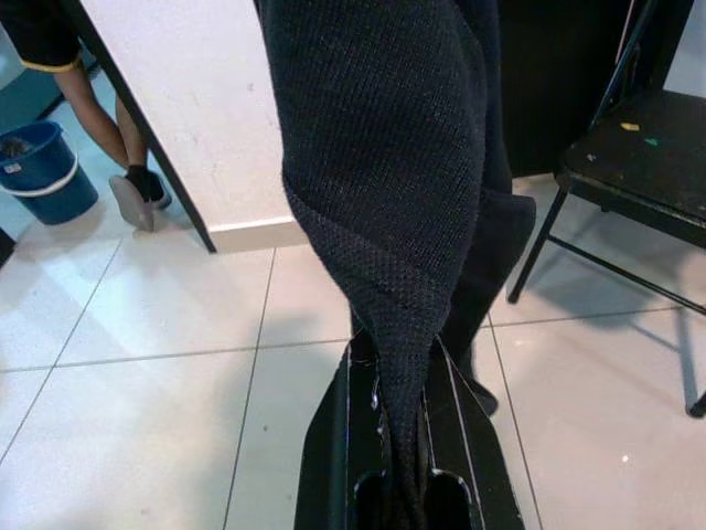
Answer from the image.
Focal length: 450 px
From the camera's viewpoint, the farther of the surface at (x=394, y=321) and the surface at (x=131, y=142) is the surface at (x=131, y=142).
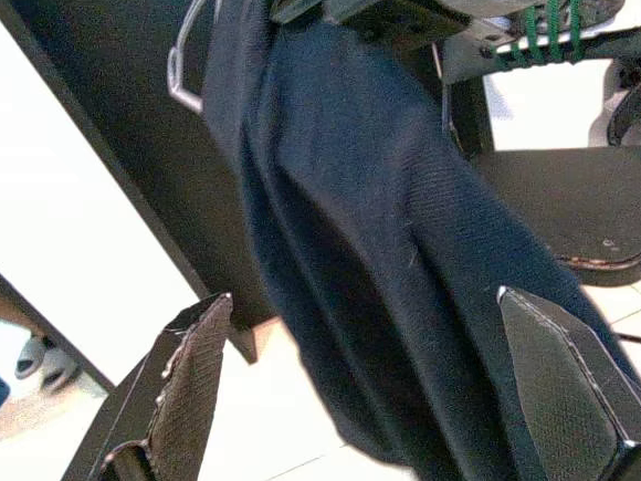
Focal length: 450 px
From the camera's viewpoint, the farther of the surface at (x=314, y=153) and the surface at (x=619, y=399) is the surface at (x=314, y=153).
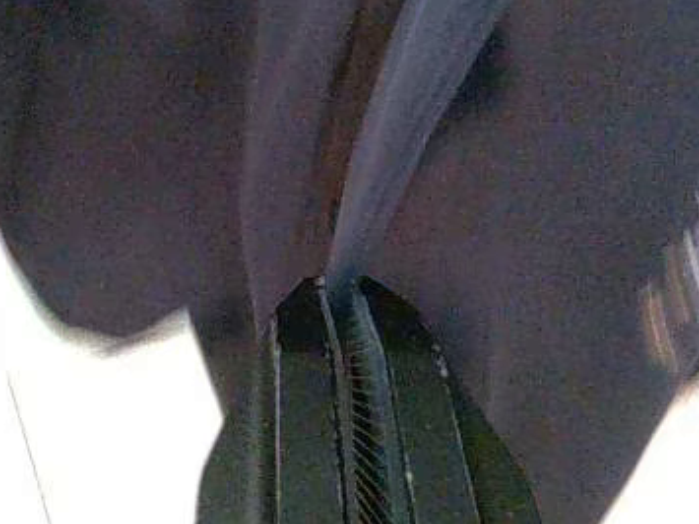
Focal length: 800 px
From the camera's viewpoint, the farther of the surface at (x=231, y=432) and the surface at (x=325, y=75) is the surface at (x=325, y=75).
